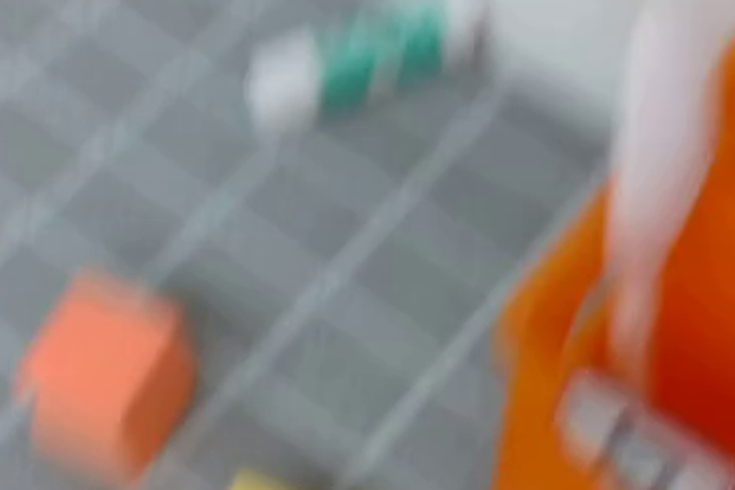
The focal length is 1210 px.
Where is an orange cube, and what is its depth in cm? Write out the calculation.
Pixel: (109, 368)
Endpoints: (34, 339), (181, 413)
Apparent span = sqrt((181 - 34)**2 + (413 - 339)**2) = 165 px
Actual span ~ 5.1 cm
Distance from the camera = focal length * actual span / apparent span = 1210 * 5.1 / 165 = 37.4 cm
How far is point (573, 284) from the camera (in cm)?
28.7
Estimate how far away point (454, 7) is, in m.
0.45
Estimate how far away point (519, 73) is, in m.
0.44
